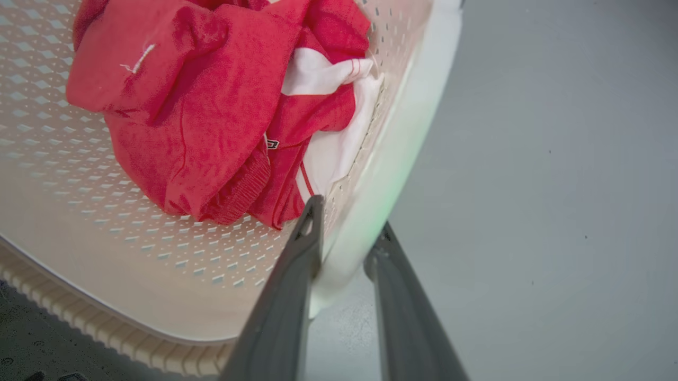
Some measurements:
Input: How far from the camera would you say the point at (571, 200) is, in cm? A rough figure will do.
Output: Approximately 24 cm.
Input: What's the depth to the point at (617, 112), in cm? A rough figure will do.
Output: It's 22 cm away.
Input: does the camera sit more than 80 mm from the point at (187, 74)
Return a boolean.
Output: true
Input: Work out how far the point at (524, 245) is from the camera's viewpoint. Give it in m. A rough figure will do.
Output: Its depth is about 0.24 m.
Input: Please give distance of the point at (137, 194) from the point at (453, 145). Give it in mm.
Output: About 271 mm apart.
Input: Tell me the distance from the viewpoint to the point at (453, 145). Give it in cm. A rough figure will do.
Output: 25 cm from the camera.
